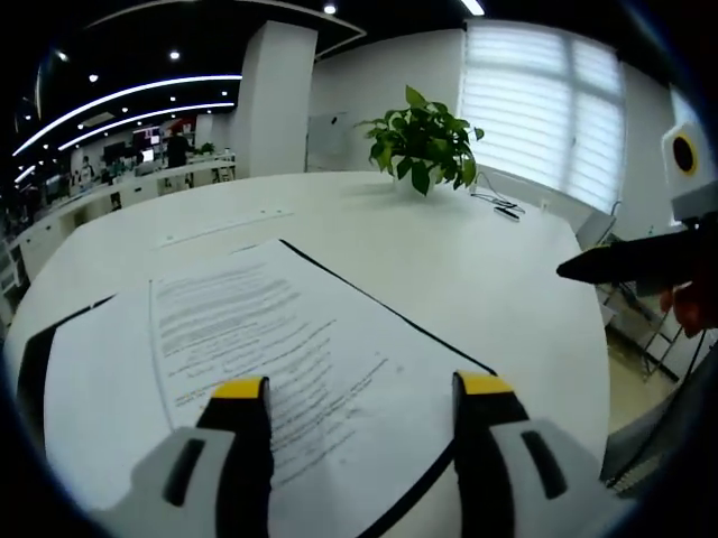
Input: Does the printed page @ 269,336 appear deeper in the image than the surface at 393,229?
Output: Nope
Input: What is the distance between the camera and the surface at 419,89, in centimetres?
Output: I'd say 203.1 centimetres.
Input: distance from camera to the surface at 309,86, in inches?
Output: Around 86.7 inches.
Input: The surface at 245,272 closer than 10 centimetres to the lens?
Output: Nope
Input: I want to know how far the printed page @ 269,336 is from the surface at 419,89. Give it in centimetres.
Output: I get 288.0 centimetres.
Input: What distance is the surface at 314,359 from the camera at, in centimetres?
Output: That's 14.6 centimetres.
